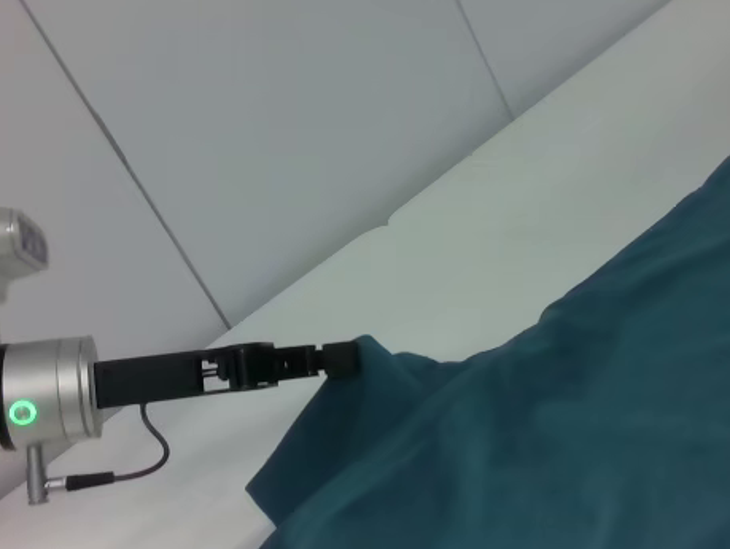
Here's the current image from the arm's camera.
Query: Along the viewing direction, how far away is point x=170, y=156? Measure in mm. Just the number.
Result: 879
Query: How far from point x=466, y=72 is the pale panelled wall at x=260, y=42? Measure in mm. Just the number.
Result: 237
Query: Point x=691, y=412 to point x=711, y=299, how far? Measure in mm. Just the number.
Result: 98
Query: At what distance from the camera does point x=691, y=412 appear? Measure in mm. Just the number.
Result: 461
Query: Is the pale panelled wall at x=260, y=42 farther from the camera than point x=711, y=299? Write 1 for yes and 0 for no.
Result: 1
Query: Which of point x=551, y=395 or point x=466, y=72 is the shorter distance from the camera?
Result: point x=551, y=395
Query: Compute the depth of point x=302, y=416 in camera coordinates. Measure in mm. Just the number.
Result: 599
